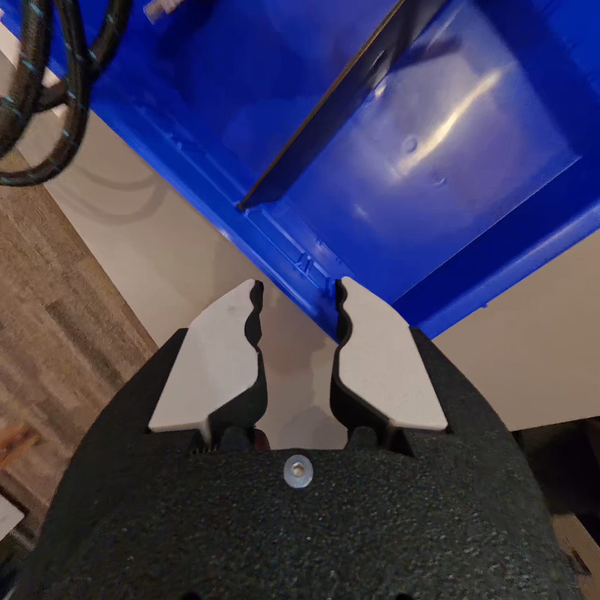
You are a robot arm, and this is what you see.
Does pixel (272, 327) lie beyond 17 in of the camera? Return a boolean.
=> False
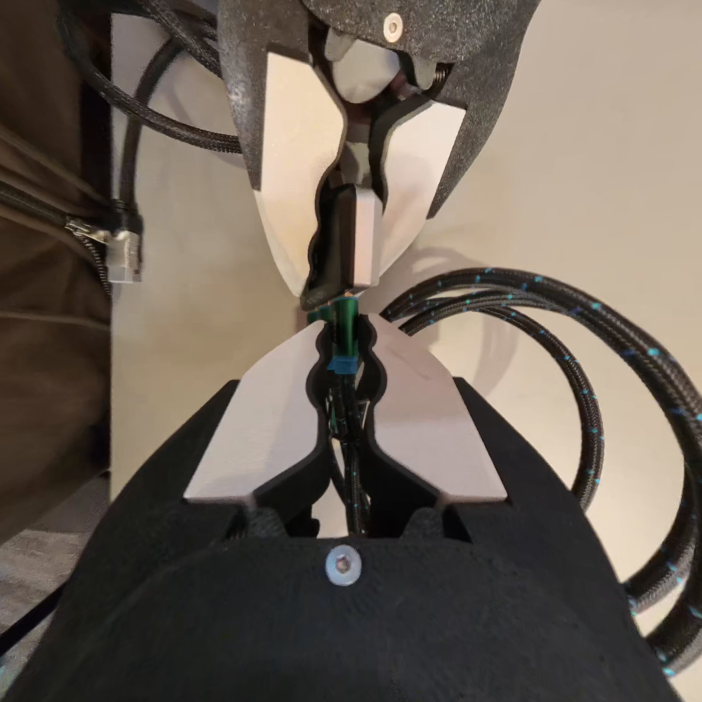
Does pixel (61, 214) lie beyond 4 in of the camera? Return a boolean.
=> True
